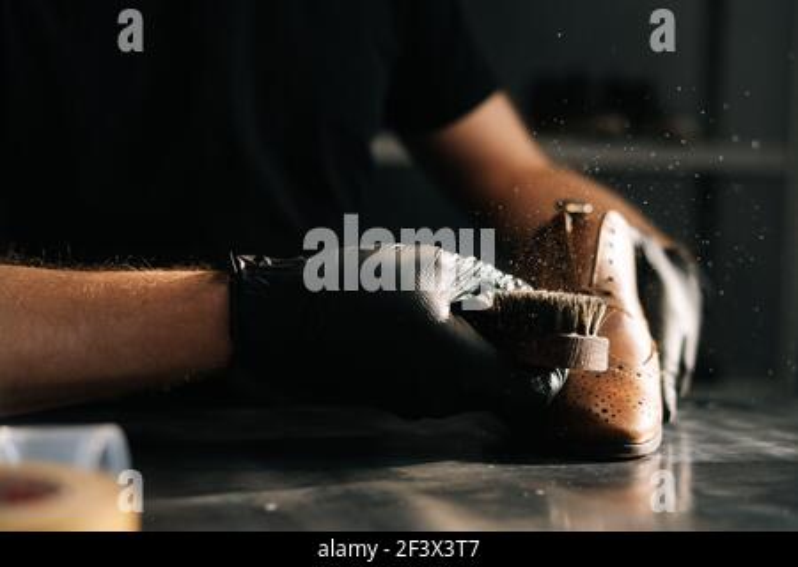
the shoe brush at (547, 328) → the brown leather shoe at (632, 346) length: 11.5 centimetres
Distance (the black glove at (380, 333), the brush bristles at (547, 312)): 9.4 centimetres
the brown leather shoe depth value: 94.8 centimetres
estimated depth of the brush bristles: 84.6 centimetres
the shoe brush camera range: 85.2 centimetres
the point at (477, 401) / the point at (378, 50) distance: 58.4 centimetres
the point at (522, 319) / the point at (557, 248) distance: 20.1 centimetres
